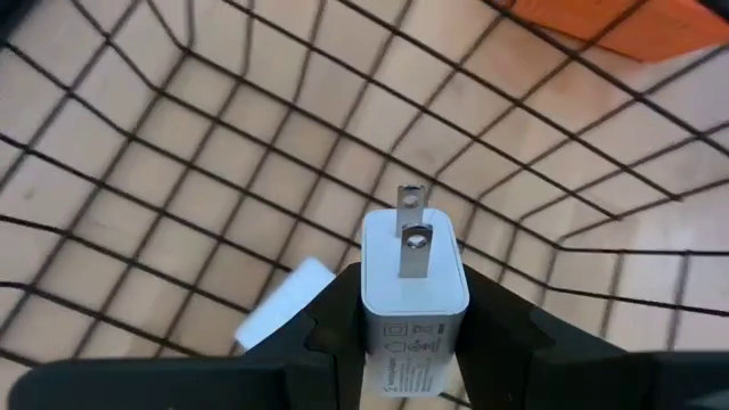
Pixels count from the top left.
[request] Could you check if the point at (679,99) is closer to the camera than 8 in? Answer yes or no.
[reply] no
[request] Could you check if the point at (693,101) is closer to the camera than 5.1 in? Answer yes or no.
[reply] no
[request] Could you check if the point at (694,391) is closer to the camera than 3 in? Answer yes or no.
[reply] yes
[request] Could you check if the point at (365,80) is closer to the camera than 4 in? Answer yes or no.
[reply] no
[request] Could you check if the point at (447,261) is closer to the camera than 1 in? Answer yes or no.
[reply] no
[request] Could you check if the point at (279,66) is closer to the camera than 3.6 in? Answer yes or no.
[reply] no
